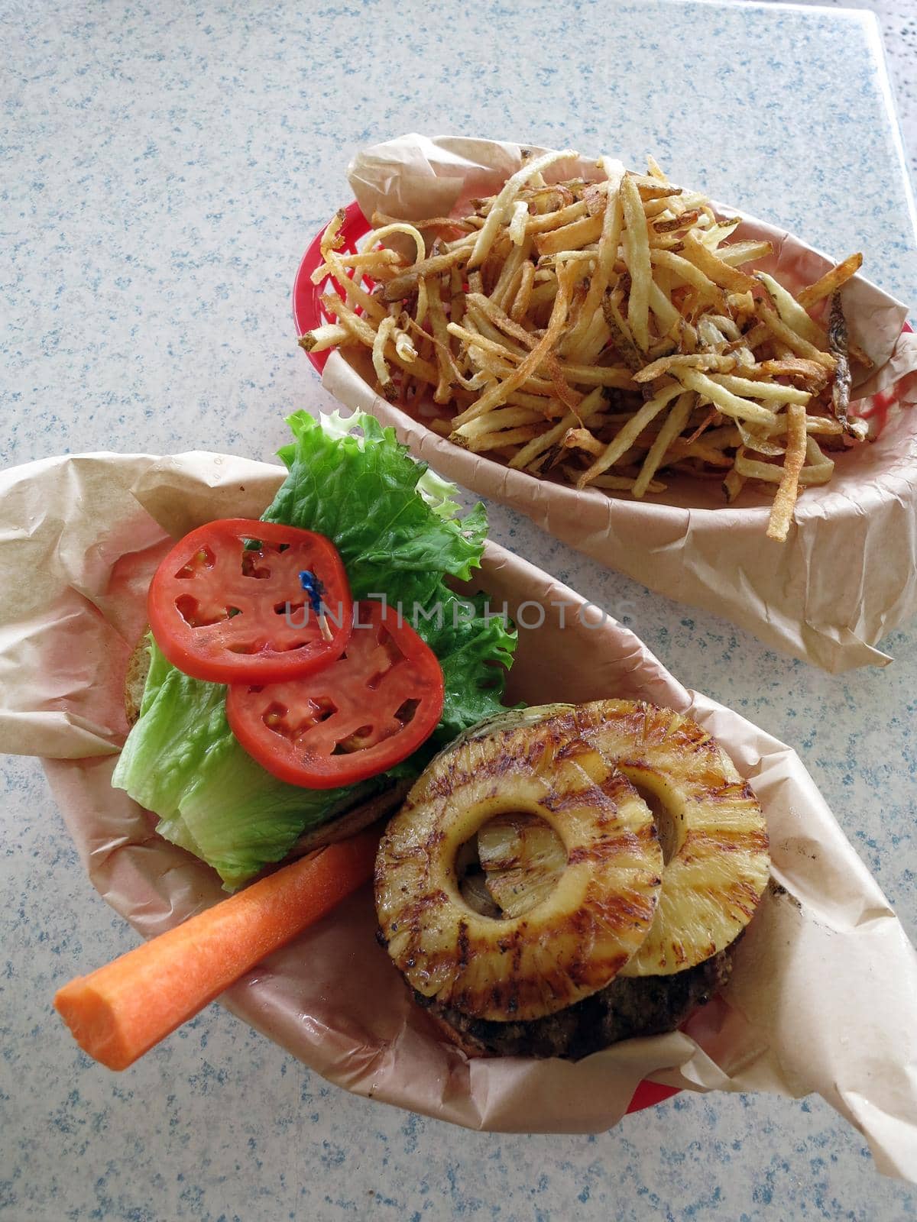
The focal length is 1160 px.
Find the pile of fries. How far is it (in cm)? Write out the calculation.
Position in the image: (603, 336)
Edges: (315, 273), (847, 395)
Size in pixels = sqrt((847 - 315)**2 + (395 - 273)**2) = 546 px
Actual size ~ 20.3 cm
Distance from the camera = focal length * actual size / size in pixels = 1160 * 20.3 / 546 = 43.1 cm
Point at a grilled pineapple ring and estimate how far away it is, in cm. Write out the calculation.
Position in the image: (564, 916)
Edges: (466, 1013), (574, 710)
Size in pixels = sqrt((574 - 466)**2 + (1013 - 710)**2) = 322 px
Actual size ~ 8.8 cm
Distance from the camera = focal length * actual size / size in pixels = 1160 * 8.8 / 322 = 31.7 cm
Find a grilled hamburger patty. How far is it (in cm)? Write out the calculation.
Position in the image: (596, 1013)
Edges: (461, 1042), (727, 979)
Size in pixels = sqrt((727 - 461)**2 + (1042 - 979)**2) = 273 px
Actual size ~ 7.5 cm
Distance from the camera = focal length * actual size / size in pixels = 1160 * 7.5 / 273 = 31.9 cm
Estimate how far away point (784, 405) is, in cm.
42.5
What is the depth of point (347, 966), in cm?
35.9
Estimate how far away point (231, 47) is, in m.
0.587
